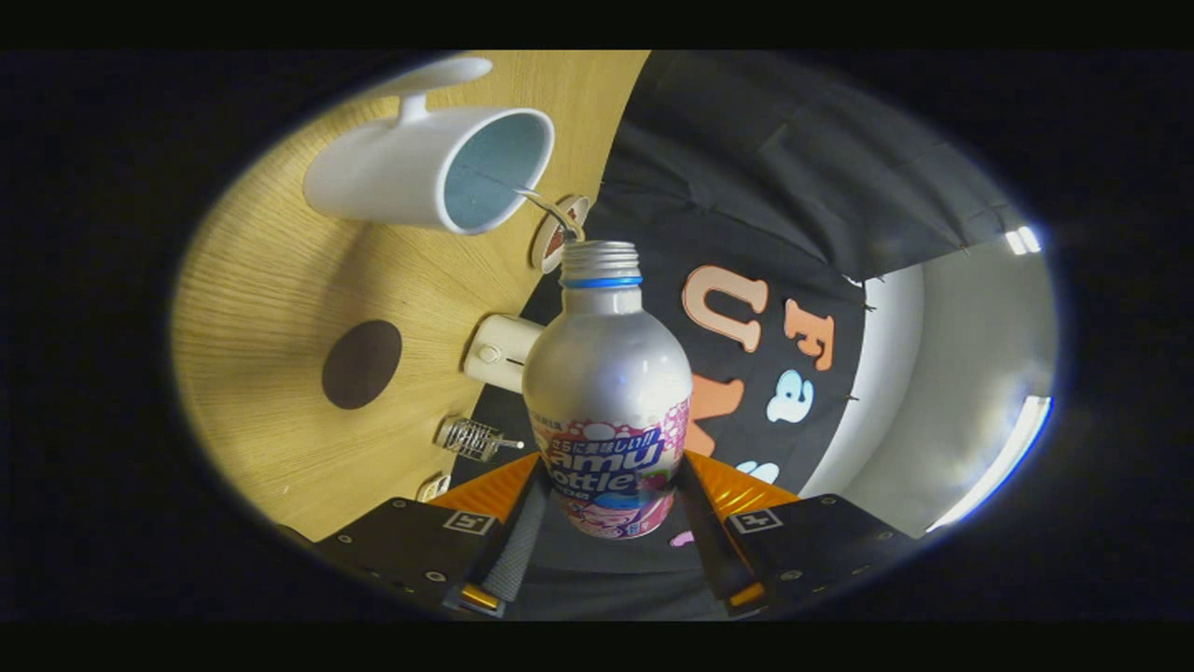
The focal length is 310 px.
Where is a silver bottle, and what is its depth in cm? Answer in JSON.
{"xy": [607, 374], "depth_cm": 9.3}
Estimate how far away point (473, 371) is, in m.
0.441
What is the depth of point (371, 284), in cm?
17.1
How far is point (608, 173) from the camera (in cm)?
72.0
